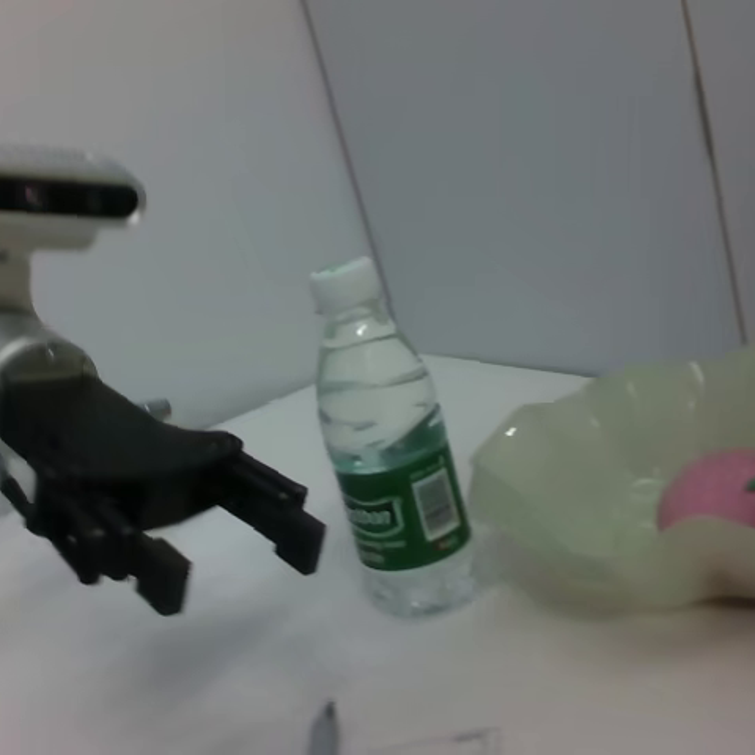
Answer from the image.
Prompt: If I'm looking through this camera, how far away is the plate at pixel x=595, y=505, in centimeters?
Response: That's 51.9 centimeters.

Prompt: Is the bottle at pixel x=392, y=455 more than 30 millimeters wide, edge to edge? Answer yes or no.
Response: Yes

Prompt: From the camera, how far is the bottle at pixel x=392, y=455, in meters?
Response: About 0.449 meters from the camera.

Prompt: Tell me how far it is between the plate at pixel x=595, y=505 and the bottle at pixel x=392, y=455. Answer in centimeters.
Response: 14.0 centimeters

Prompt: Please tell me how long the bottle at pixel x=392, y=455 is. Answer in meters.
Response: Maybe 0.176 meters.

